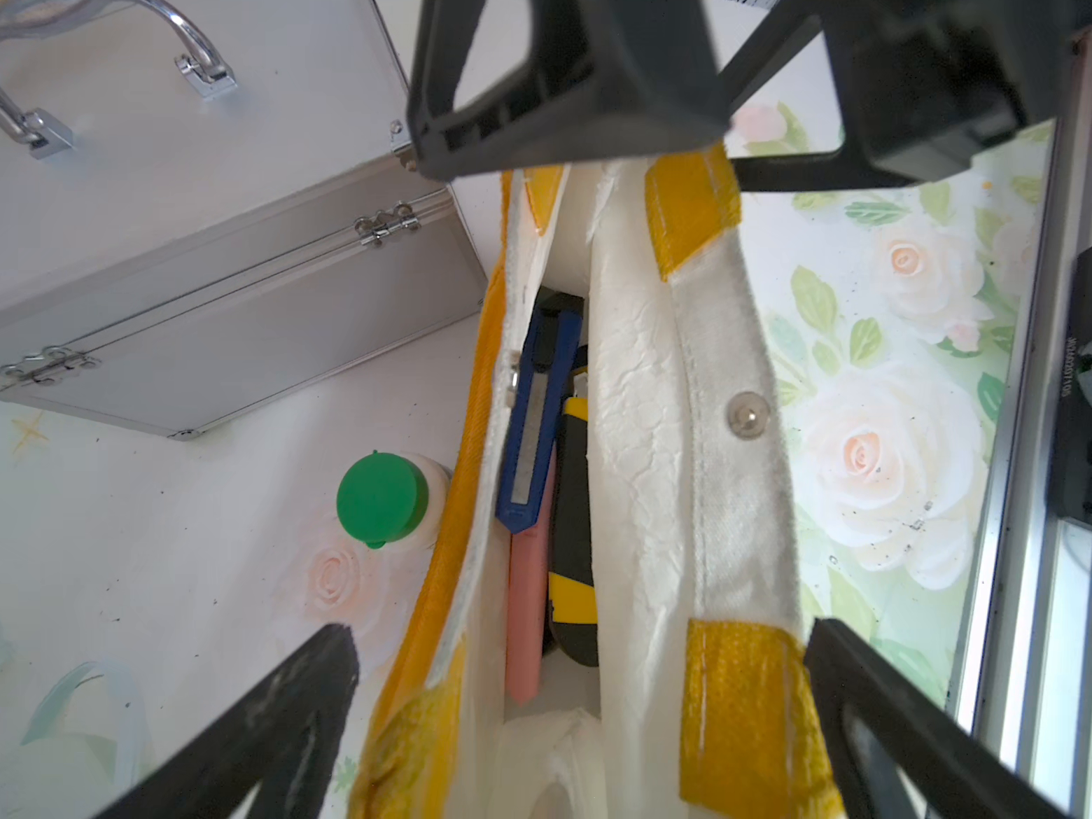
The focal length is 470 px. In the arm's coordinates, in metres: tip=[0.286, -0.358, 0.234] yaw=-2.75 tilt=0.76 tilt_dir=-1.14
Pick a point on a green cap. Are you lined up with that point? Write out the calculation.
Green cap: pixel (384, 500)
Spot straight below the gripper: (600, 570)
Offset right in the picture ≈ -0.103 m
Offset up in the picture ≈ 0.037 m
Picture right, in the arm's axes = (cos(yaw), sin(yaw)) = (cos(-2.75), sin(-2.75)) = (-0.924, -0.382)
Picture up, in the arm's axes = (-sin(yaw), cos(yaw)) = (0.382, -0.924)
Move = offset right × picture right + offset up × picture up = -0.103 × (-0.924, -0.382) + 0.037 × (0.382, -0.924) = (0.109, 0.005) m
New position = tip + move = (0.286, -0.358) + (0.109, 0.005) = (0.395, -0.353) m
Length of the move = √(0.109² + 0.005²) = 0.109 m
Lined up (within 0.02 m)? 0.109 ≥ 0.02, so no
